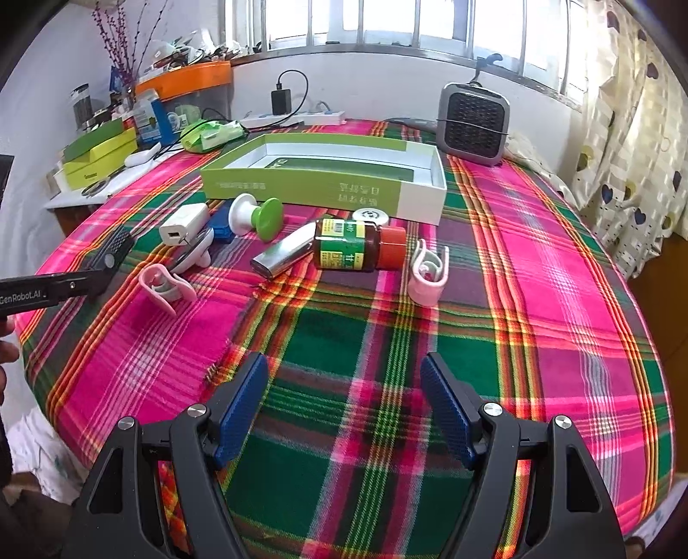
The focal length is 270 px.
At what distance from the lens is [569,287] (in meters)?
0.160

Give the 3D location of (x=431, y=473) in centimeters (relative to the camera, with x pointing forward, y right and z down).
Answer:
(8.4, 3.6, 7.6)

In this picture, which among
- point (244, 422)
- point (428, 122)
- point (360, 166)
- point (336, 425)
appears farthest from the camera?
point (428, 122)

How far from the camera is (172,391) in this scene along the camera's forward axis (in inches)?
4.17

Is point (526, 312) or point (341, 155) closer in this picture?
point (526, 312)

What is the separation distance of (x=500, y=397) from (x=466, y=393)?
0.046 m

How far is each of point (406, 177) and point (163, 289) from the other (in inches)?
10.39

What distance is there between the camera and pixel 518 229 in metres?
0.216

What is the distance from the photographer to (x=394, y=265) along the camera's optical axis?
0.158 metres

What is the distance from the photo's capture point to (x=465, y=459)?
0.201ft

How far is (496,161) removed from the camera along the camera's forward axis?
0.339m

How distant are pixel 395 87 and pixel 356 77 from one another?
0.333 ft

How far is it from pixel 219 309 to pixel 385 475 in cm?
12.4

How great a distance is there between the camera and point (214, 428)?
66 millimetres

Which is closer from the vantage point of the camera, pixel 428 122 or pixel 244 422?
pixel 244 422

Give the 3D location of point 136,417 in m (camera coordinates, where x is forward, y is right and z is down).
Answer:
(0.092, -0.105, 0.066)

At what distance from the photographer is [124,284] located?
15.8cm
